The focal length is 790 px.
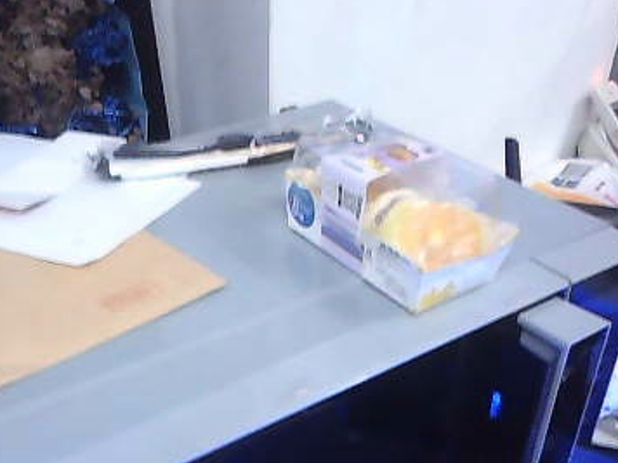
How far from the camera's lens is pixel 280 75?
81.4cm

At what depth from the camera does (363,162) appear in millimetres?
449

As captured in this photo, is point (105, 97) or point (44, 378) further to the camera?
point (105, 97)

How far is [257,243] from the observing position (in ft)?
1.626

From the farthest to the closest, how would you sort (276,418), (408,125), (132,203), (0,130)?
(408,125) > (0,130) > (132,203) > (276,418)

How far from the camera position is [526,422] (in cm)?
46.5

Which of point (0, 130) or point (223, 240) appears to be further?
point (0, 130)

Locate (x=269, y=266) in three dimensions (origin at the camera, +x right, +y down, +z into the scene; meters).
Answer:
(-0.023, 0.021, 0.472)

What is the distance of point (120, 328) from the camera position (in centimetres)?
41.2

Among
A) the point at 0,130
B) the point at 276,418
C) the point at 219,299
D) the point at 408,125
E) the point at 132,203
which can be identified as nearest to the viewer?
the point at 276,418

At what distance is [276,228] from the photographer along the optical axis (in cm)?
51.2

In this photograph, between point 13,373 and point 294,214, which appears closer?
point 13,373

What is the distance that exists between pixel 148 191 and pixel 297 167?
0.392ft

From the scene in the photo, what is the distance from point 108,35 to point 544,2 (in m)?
0.564

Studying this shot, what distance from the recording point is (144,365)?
1.275 feet

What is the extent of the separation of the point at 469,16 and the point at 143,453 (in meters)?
0.755

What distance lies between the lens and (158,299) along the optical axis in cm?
43.6

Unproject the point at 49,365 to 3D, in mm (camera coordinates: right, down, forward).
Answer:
(-130, 67, 383)

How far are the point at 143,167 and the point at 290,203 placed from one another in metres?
0.127

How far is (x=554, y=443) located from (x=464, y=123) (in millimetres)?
624

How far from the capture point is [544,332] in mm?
439

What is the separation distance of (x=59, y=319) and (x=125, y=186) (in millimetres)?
158

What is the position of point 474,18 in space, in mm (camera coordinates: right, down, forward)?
(190, -246, 965)
